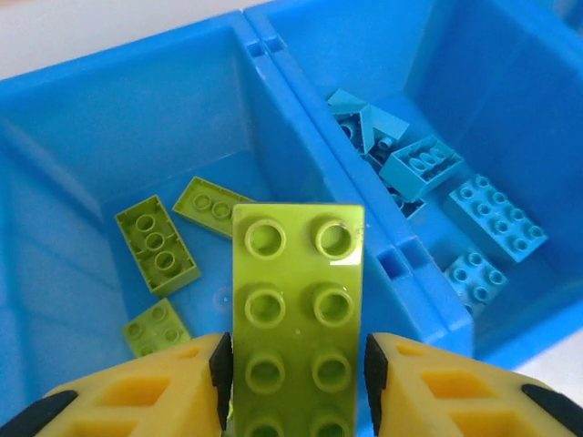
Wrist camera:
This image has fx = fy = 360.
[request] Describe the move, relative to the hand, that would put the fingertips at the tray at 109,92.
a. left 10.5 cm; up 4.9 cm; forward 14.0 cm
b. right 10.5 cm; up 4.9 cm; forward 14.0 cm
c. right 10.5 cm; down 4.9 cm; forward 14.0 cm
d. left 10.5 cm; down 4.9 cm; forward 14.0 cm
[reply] a
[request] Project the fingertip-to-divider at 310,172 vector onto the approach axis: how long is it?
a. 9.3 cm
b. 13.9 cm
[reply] a
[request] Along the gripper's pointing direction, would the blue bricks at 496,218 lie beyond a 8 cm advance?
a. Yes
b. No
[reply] a
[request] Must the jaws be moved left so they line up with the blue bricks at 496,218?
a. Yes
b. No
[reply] b
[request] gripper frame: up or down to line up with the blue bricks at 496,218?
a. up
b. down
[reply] b
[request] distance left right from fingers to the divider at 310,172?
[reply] right 0.6 cm
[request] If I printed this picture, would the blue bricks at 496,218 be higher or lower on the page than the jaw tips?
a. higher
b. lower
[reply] a
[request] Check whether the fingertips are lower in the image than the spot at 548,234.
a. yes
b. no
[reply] a
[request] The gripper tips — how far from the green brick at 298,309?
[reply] 1.4 cm
